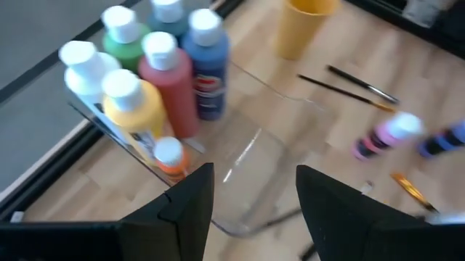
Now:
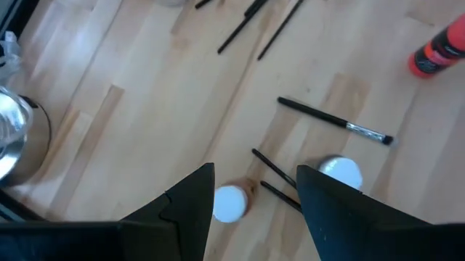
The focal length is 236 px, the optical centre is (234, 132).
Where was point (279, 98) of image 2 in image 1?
out of view
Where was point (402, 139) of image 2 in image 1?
out of view
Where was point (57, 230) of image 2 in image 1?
on the gripper
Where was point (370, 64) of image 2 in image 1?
out of view
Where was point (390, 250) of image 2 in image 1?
on the gripper
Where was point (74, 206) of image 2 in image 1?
out of view
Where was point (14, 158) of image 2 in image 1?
out of view
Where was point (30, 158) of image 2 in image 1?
out of view
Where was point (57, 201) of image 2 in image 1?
out of view
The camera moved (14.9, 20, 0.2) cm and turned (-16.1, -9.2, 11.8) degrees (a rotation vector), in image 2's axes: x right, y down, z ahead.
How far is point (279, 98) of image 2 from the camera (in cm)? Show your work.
In image 1: out of view, so can't triangulate
Depth by eye ~ 28.0 cm
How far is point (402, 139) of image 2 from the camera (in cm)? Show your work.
In image 1: out of view, so can't triangulate
Depth by eye ~ 25.9 cm
